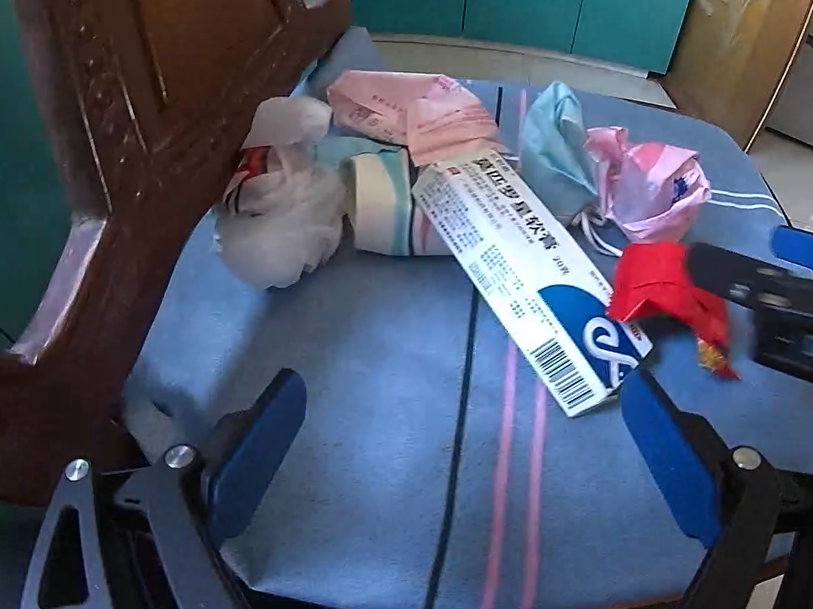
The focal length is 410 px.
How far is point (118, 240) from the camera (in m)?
0.110
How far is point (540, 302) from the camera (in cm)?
17.5
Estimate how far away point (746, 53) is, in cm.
91.8
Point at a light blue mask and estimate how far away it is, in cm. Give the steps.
Pixel: (554, 160)
Endpoints: (519, 161), (584, 146)
Apparent span = √((584 - 519)² + (161 - 146)²) = 67 px
Actual span ≈ 4.0 cm
Distance from the camera = focal length × actual span / apparent span = 410 × 4.0 / 67 = 24.5 cm
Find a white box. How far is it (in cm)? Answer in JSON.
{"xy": [547, 293], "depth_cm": 17.7}
